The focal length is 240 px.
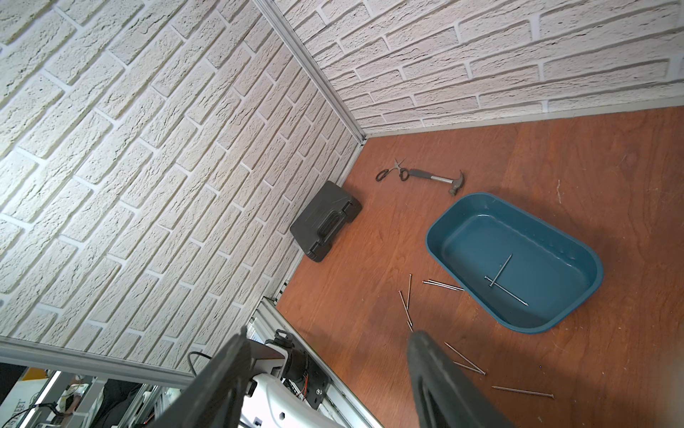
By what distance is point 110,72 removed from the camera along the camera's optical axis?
556mm

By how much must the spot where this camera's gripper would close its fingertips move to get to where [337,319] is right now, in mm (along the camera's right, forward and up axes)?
(15, 540, -218)

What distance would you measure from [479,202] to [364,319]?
1.180 ft

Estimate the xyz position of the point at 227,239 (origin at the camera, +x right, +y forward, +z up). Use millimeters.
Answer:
(-338, 786, -89)

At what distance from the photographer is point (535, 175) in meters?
0.504

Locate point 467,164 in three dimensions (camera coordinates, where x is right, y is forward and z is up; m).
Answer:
(0.355, 0.623, 0.112)

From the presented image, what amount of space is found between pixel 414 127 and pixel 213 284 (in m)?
0.834

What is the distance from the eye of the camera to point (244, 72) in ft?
2.430

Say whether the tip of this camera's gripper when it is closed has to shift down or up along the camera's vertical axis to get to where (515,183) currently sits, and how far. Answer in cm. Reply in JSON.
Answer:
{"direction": "up", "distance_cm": 10.5}

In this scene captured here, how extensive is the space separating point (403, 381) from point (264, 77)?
2.819ft

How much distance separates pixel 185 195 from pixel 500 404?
818mm

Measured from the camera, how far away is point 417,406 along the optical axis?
9.1cm

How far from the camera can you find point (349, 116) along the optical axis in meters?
0.976

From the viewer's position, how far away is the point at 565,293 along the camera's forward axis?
38.4 centimetres

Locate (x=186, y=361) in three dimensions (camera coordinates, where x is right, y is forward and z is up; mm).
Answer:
(-462, 769, -453)

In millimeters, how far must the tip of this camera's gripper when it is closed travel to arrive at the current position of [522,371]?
447

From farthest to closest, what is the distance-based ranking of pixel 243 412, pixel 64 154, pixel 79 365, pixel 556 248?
pixel 79 365 → pixel 64 154 → pixel 556 248 → pixel 243 412

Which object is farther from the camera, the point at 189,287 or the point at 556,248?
the point at 189,287

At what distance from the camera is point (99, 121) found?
557 millimetres

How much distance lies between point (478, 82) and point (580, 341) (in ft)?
1.741

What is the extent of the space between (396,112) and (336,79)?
0.787 feet

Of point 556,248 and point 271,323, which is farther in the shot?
point 271,323

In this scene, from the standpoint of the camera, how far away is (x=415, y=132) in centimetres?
81.9

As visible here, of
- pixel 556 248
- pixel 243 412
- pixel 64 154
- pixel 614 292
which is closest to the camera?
pixel 243 412

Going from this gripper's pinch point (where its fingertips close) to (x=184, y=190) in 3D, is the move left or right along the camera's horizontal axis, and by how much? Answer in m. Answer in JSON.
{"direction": "left", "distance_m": 0.421}

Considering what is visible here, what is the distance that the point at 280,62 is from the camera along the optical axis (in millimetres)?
807
